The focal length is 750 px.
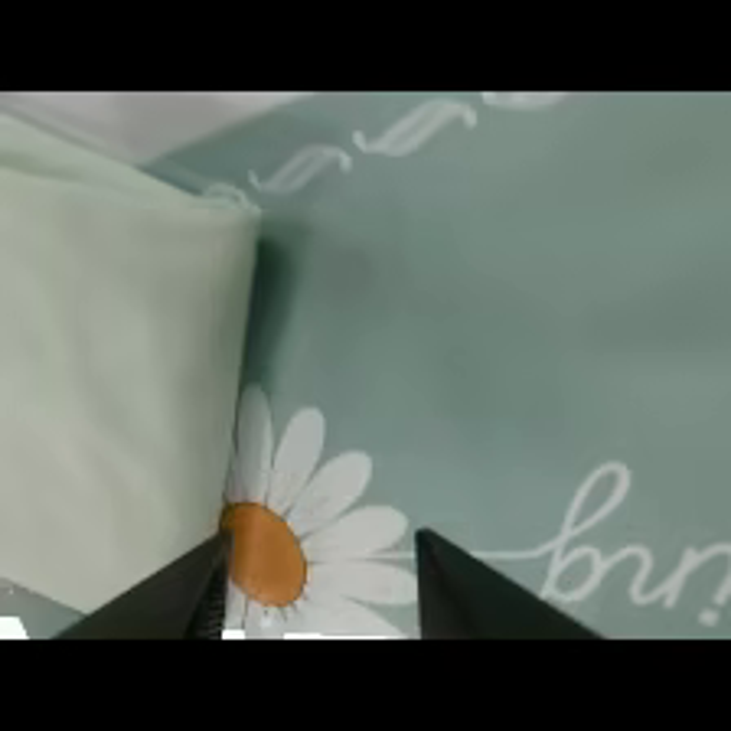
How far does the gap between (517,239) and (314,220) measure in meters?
0.058

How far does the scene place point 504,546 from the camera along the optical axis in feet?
0.660

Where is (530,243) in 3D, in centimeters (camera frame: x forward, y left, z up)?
(18.1, -5.1, 4.0)

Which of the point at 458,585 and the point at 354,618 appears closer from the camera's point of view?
the point at 458,585

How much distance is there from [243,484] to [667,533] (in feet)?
0.439

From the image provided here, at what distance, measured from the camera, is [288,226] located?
217mm

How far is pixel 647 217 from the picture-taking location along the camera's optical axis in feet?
0.541

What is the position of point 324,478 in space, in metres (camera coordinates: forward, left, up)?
(0.233, -0.002, -0.022)

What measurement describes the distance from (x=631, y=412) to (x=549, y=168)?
6.0 centimetres

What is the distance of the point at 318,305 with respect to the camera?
220 millimetres

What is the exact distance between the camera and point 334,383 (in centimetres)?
22.3

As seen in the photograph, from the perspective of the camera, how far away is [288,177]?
212 millimetres

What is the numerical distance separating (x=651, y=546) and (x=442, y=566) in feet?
0.176

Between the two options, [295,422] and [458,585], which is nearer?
[458,585]

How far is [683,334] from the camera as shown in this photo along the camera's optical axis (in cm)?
16.5

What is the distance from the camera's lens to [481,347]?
0.633 ft

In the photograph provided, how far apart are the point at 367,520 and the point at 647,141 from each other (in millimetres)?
126

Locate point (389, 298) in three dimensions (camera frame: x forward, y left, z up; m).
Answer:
(0.206, -0.020, 0.030)

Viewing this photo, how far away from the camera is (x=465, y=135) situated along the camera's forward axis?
0.181 m

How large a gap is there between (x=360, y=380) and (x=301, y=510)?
52mm

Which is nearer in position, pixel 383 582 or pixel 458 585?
pixel 458 585
